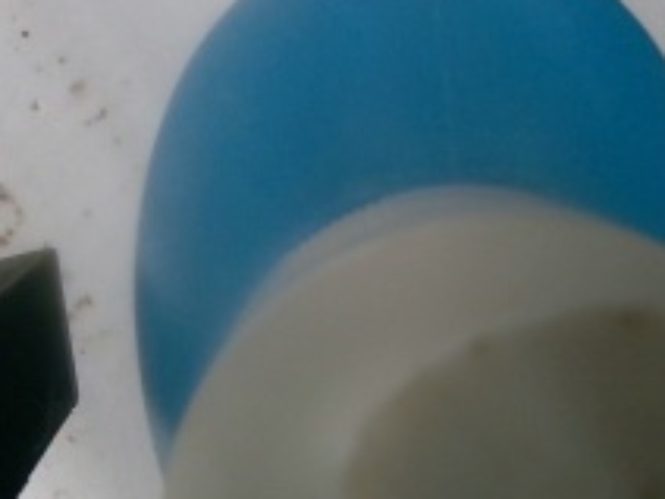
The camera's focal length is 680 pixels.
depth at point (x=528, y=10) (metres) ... 0.203
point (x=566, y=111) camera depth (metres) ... 0.209
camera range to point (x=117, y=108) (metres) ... 0.211
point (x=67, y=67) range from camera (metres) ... 0.209
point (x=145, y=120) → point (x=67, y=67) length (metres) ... 0.029
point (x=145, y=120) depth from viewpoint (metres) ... 0.212
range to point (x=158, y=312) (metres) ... 0.223
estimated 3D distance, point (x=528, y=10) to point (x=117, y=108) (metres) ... 0.128
